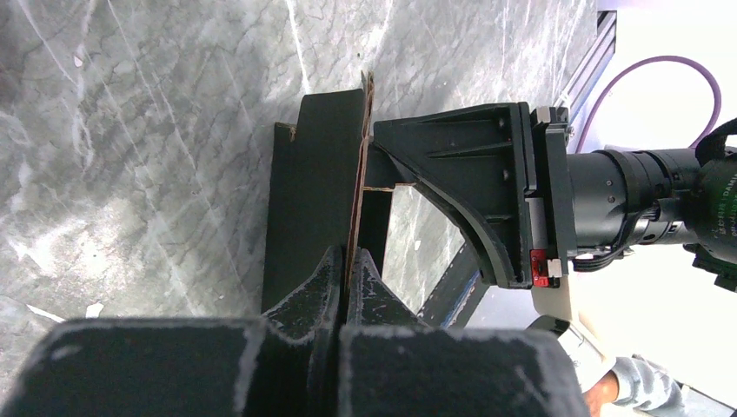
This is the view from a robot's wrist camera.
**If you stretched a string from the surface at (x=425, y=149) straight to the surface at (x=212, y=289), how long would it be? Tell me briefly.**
approx 14.4cm

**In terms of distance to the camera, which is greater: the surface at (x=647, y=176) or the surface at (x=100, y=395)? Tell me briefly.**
The surface at (x=647, y=176) is further.

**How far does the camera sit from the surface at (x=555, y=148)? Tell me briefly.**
The camera is 19.3cm from the surface at (x=555, y=148).

